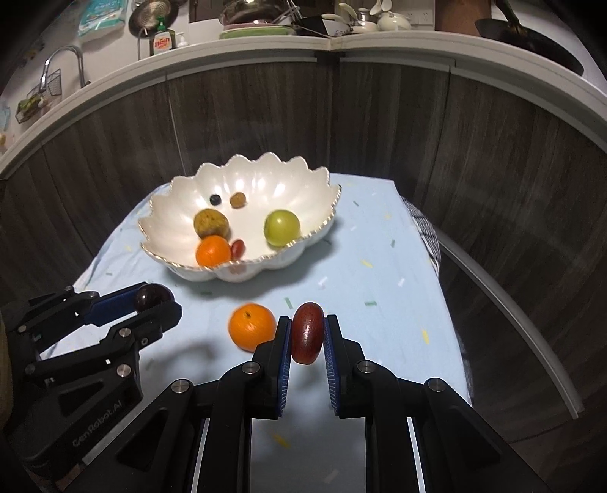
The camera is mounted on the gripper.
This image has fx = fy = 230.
Is the spot at column 485, row 215 in front of the spot at column 140, row 369, as seen from the camera? Answer yes or no.

No.

Tell me the distance from the viewpoint to the spot at column 261, row 349. Say it as you would aloud.

Four inches.

Is the spot at column 431, row 389 less than 4 inches away from where the picture was taken? Answer yes or no.

Yes.

Can you tell how far the spot at column 197, row 169 is from the camera? Say it as you would aloud.

Twenty-one inches.

How far would I have to move to get from the spot at column 159, row 123 to the spot at column 261, row 349 in a straight line? Say it as you would aloud.

Twenty-three inches.

How far does the spot at column 431, row 389 sit from the spot at column 197, row 169? Say it as you would aloud.

Twenty-six inches.

